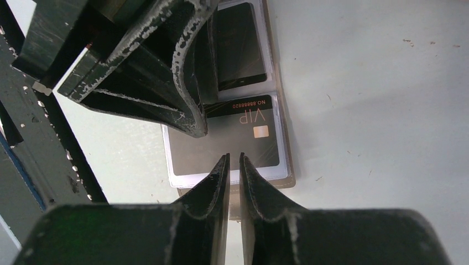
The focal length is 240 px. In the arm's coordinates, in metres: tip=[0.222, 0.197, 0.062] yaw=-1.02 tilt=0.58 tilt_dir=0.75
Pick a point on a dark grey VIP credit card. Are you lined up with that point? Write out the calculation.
Dark grey VIP credit card: pixel (232, 143)
Where the gripper would land: (240, 137)
Gap right in the picture ~ -0.007 m
Gap up in the picture ~ -0.005 m
Picture right, in the arm's axes = (cos(yaw), sin(yaw)) = (cos(-1.02), sin(-1.02)) = (0.523, -0.852)
Picture up, in the arm's axes = (-sin(yaw), cos(yaw)) = (0.852, 0.523)
Move = gap right * picture right + gap up * picture up = -0.007 * (0.523, -0.852) + (-0.005) * (0.852, 0.523) = (-0.008, 0.003) m
Target = tip + move = (0.222, 0.197) + (-0.008, 0.003) = (0.214, 0.200) m
Length of the move = sqrt((-0.008)**2 + 0.003**2) = 0.009 m
Lined up (within 0.02 m)? 0.009 < 0.02, so yes
